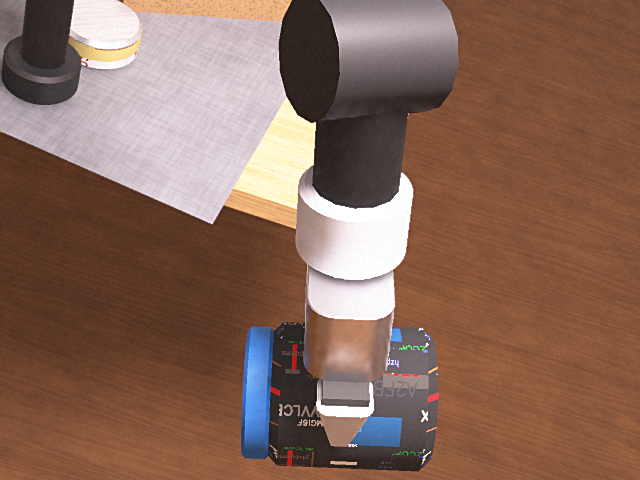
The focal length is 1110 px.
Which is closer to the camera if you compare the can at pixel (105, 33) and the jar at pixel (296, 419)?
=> jar
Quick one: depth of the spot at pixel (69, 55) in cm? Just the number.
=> 107.2
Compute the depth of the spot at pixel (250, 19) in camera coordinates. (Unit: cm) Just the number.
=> 125.4
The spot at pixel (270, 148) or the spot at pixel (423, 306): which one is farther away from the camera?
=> spot at pixel (423, 306)
